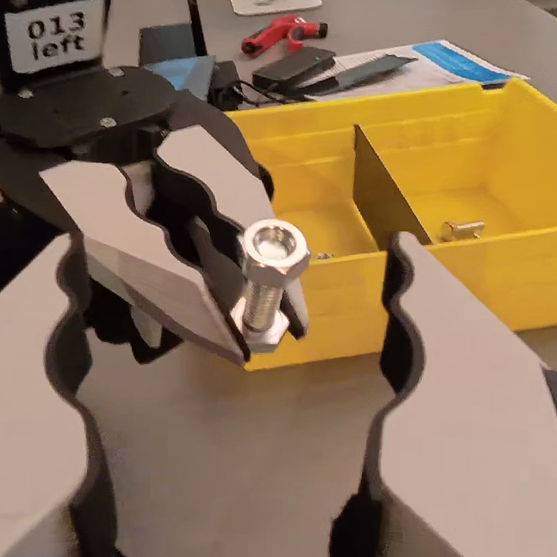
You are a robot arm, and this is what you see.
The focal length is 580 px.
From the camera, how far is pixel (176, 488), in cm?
33.9 cm.
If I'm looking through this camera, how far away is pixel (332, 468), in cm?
34.8 cm.
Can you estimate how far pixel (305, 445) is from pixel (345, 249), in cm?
20.1 cm.
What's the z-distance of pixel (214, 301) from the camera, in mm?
167 mm.
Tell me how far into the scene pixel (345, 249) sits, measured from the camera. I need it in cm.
50.7 cm.
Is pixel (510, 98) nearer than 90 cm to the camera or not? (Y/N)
Y.
